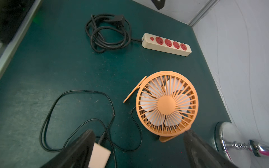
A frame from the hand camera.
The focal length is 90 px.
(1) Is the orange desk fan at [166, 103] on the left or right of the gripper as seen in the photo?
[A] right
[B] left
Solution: [A] right
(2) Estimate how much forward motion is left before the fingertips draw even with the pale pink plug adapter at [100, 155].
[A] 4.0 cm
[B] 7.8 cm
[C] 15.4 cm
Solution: [A] 4.0 cm
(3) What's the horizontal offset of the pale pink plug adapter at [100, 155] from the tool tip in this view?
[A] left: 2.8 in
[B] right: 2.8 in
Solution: [A] left: 2.8 in
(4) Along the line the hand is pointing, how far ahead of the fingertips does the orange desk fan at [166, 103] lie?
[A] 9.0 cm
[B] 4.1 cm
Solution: [A] 9.0 cm
